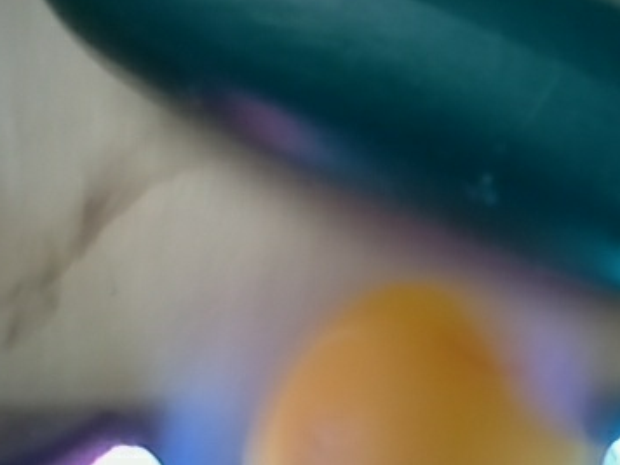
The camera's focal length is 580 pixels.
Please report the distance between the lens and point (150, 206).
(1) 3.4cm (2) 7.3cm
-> (2)
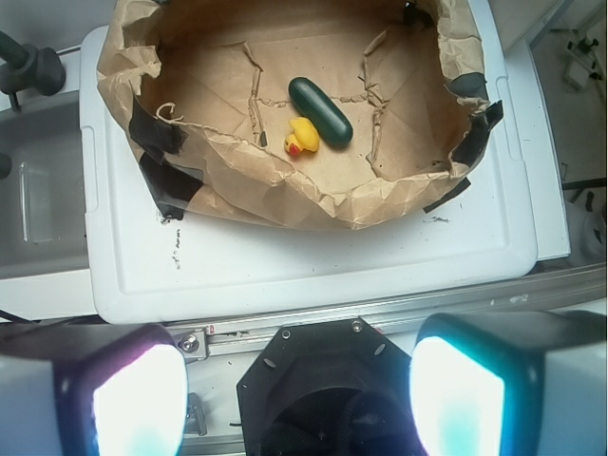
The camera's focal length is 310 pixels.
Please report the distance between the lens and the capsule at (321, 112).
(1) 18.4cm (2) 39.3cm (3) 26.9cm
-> (3)
